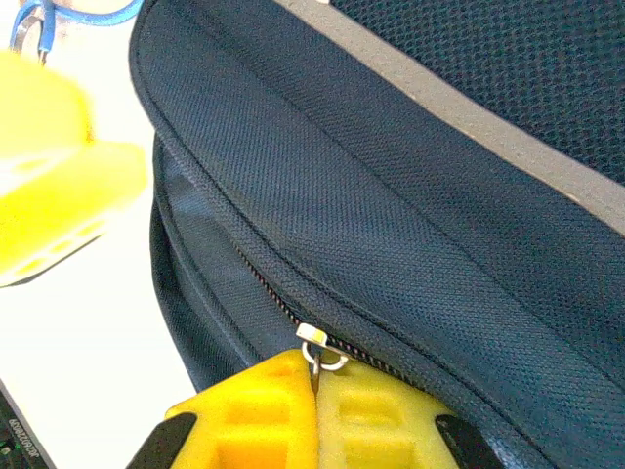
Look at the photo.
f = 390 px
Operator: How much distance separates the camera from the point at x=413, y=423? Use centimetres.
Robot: Close to 6.1 centimetres.
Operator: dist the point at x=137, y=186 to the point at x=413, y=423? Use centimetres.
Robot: The distance is about 11.6 centimetres.
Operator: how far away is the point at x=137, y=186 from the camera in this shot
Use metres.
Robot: Approximately 0.134 metres.
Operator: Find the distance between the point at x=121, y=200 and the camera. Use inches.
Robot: 5.2 inches, roughly.
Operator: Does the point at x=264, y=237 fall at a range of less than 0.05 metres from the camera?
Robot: no
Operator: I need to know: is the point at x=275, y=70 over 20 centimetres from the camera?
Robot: no
